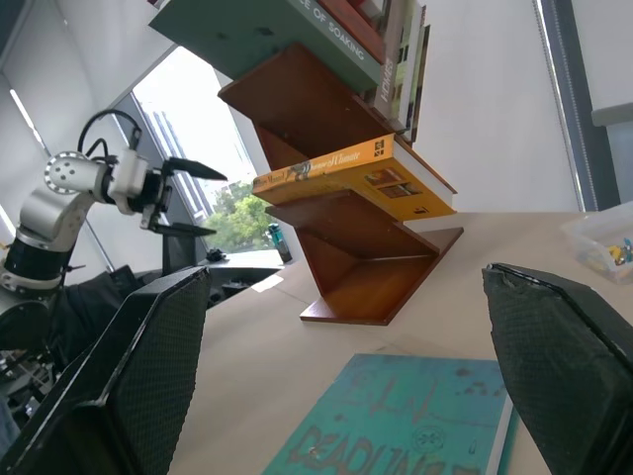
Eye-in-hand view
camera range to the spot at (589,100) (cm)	73.6
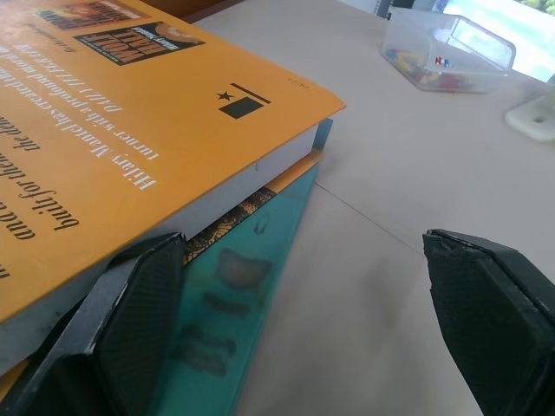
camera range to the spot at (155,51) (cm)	15.4
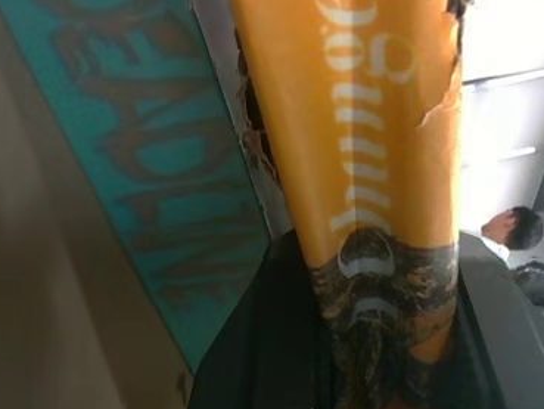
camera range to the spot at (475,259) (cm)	7.0
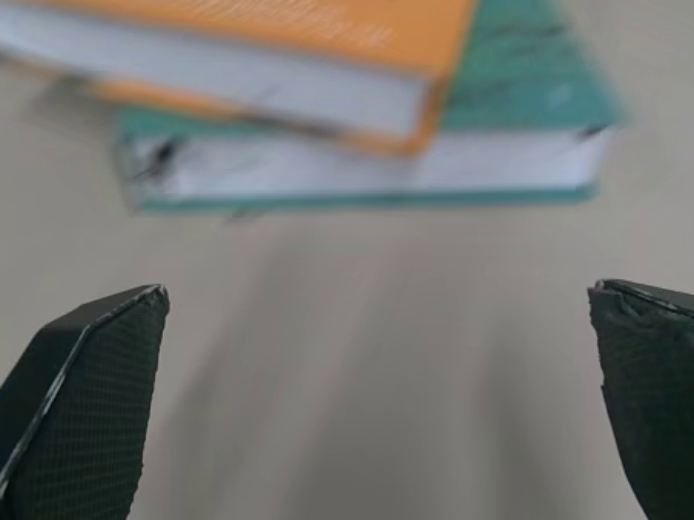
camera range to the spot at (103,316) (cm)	7.8
